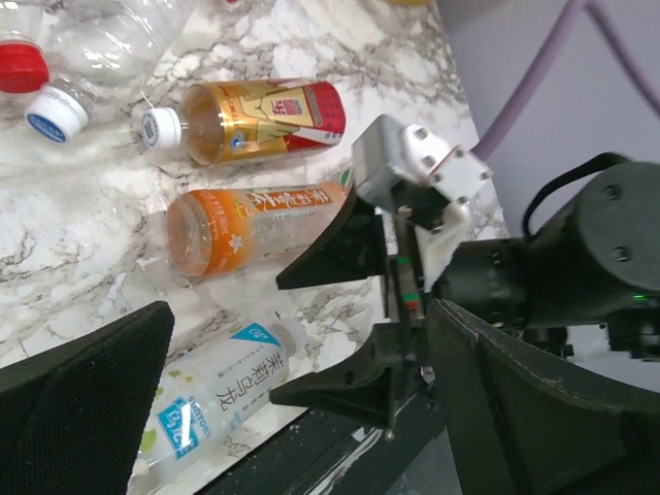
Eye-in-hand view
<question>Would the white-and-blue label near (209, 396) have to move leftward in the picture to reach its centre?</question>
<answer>no</answer>
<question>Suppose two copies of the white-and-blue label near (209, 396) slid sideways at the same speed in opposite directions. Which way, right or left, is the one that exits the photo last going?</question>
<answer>right</answer>
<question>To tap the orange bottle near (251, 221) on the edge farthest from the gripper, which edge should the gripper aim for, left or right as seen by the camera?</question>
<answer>left</answer>
